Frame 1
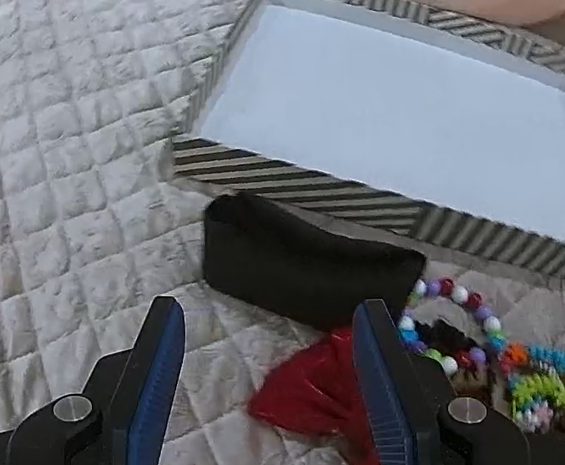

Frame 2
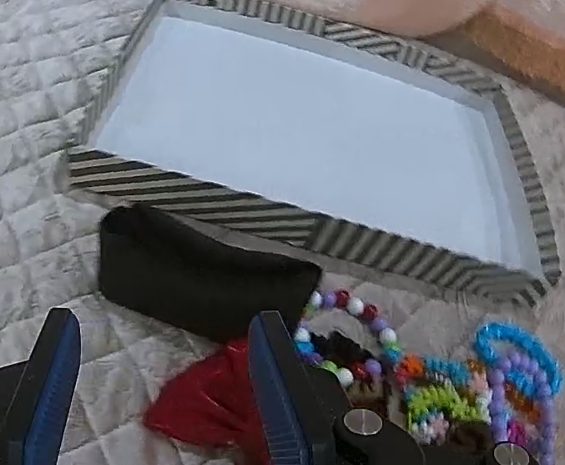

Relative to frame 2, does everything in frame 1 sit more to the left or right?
right
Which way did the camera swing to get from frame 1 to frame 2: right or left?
right
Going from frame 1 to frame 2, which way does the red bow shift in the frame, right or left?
left
